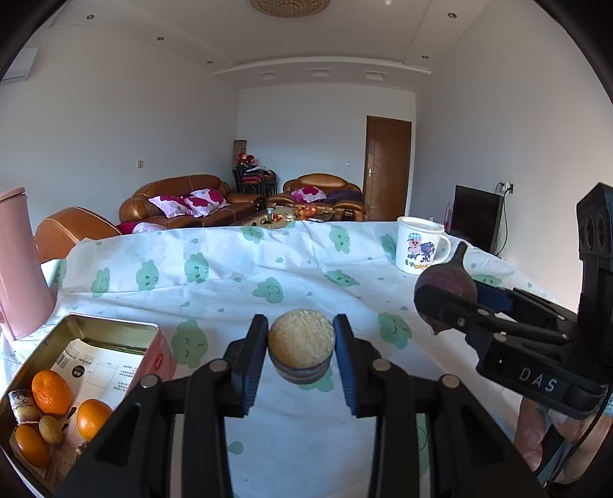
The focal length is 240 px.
the surface at <335, 223> camera range ... 20 in
depth of the cut chunk near <301, 339> ... 4 in
farther from viewpoint the surface at <116, 362> vs the surface at <302, 335> ... the surface at <116, 362>
3D dist the tin near <111, 326> to the cut chunk near <301, 339> ... 8 in
3D dist the surface at <111, 199> to the surface at <302, 335> ... 111 in
range to the tin near <111, 326> ... 7 in
the surface at <202, 130>–the surface at <335, 223> distance ... 150 in
the surface at <202, 130> distance from lens ... 126 in
